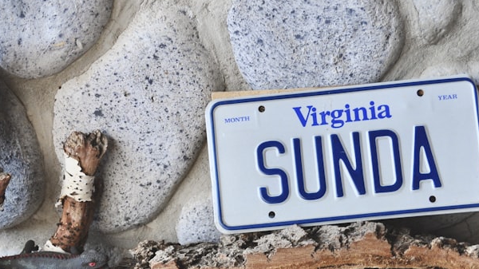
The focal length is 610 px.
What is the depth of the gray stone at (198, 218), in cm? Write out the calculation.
Opposite edges: (202, 192), (201, 242)
True size ≈ 6.3 cm
Apparent size = √((202 − 201)² + (242 − 192)²) = 50 px
Distance = focal length × true size / apparent size = 610 × 6.3 / 50 = 76.9 cm
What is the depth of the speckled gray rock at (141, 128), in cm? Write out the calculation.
Opposite edges: (58, 159), (197, 31)
True size ≈ 22.4 cm
Apparent size = √((197 − 58)² + (159 − 31)²) = 189 px
Distance = focal length × true size / apparent size = 610 × 22.4 / 189 = 72.3 cm
